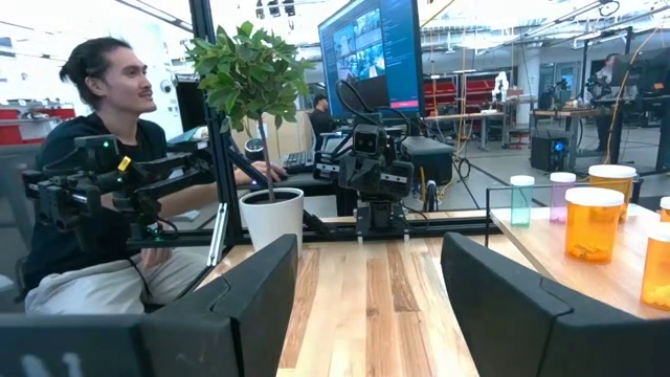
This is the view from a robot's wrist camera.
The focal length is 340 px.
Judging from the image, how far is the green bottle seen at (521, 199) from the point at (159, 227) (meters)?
It's about 0.83 m.
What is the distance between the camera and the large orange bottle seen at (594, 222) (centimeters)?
Around 31 cm.
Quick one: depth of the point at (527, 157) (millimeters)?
4949 mm from the camera.
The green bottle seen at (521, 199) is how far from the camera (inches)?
Roughly 17 in from the viewpoint.
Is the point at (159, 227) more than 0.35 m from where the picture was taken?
Yes
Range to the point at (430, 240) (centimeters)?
About 77 cm from the camera.
